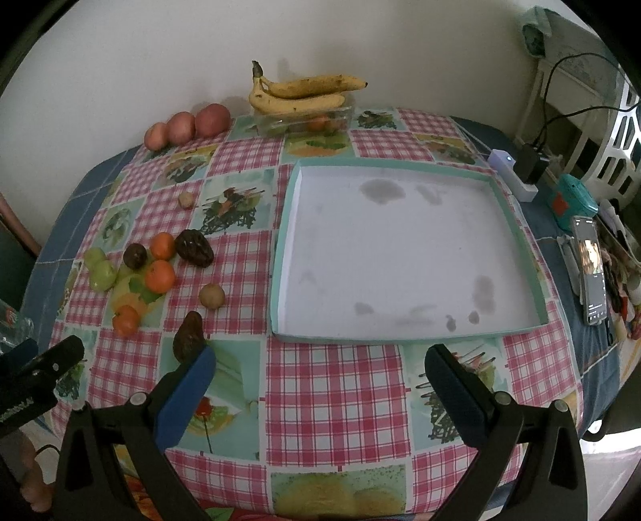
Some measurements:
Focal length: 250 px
Query: If you stretched a string from the spot at (290, 105) straight to the tray at (467, 227), how long would it be (inches)? A rough figure will do. Format: JSON
Result: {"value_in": 13}
Query: How far away does the tray at (467, 227) sit from the point where this was shot (inches)? A rough figure will do. Format: JSON
Result: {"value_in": 11}
Query: Given the spot at (406, 232) and the spot at (430, 144), return the one farther from the camera. Format: JSON
Result: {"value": "spot at (430, 144)"}
Query: Give me the depth of the spot at (475, 334). Use inches. A rough figure will do. Format: JSON
Result: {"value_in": 8}
Query: Depth to the spot at (291, 393), please. Use inches. A rough figure will do. Format: JSON
Result: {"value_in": 8}
Query: Determine whether the spot at (357, 414) or the spot at (290, 105) is closer to the camera. Format: JSON
Result: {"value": "spot at (357, 414)"}
Query: Distance of the spot at (406, 232) relative to the spot at (475, 334) (inches)? A rough figure will do. Format: JSON
Result: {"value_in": 6}
Query: please estimate depth for the spot at (349, 178)
Use inches. A rough figure will do. Format: JSON
Result: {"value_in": 13}
